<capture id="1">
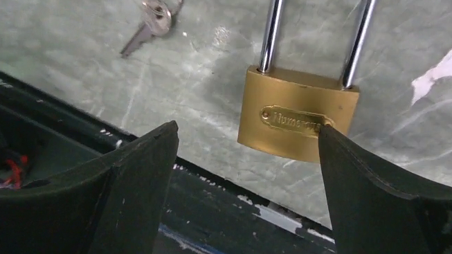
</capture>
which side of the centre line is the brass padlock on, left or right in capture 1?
right
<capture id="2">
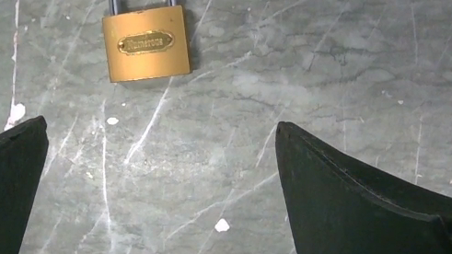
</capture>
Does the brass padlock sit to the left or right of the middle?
left
